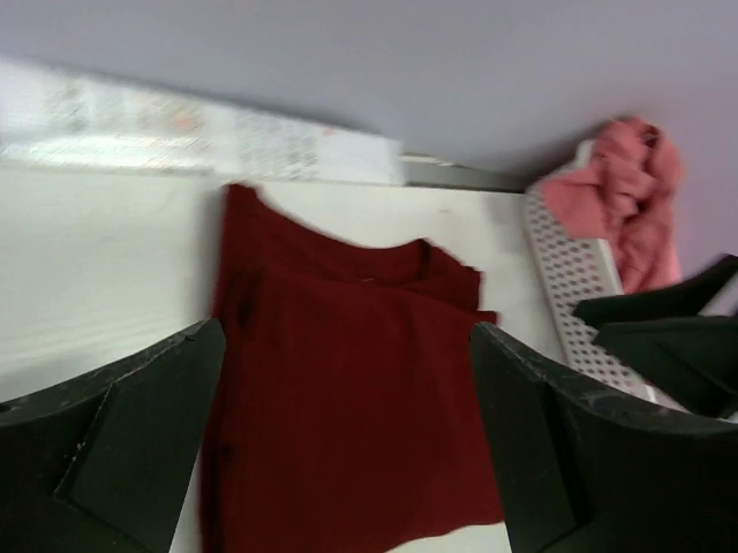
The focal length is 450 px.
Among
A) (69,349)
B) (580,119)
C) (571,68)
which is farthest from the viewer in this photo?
(580,119)

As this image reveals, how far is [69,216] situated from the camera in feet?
0.716

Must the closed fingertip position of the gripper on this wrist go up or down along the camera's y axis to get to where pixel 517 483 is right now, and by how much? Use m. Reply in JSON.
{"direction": "down", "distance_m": 0.031}

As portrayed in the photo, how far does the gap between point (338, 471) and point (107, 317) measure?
155 mm

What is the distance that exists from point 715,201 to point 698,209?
2.1 centimetres

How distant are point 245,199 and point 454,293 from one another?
0.205 m

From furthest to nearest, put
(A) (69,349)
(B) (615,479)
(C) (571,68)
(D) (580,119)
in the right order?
(D) (580,119), (C) (571,68), (A) (69,349), (B) (615,479)

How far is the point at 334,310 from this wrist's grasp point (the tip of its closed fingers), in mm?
132

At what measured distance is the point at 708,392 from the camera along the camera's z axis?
0.891 feet

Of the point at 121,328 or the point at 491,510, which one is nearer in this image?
the point at 121,328

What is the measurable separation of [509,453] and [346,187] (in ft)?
0.893

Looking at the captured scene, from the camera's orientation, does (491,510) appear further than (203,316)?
Yes

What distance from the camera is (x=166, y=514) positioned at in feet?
0.356

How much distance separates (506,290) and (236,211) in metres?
0.317

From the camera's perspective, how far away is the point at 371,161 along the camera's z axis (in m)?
0.389

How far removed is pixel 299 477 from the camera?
0.832 feet

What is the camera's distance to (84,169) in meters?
0.232

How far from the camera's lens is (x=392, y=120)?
1.203 feet

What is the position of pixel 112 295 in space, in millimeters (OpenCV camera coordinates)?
(-126, 9, 222)

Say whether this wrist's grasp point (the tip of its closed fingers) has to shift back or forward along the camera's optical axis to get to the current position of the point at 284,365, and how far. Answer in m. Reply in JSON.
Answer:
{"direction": "forward", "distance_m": 0.107}

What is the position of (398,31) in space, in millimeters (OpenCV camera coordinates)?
(20, -150, 274)

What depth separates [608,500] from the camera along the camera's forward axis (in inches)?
2.62

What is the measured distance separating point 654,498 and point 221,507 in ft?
0.719

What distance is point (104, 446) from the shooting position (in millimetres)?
83

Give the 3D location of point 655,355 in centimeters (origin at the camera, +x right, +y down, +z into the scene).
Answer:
(18.0, 4.8, 27.9)

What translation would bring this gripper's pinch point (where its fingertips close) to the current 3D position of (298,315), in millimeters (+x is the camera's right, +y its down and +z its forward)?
(-33, 5, 113)
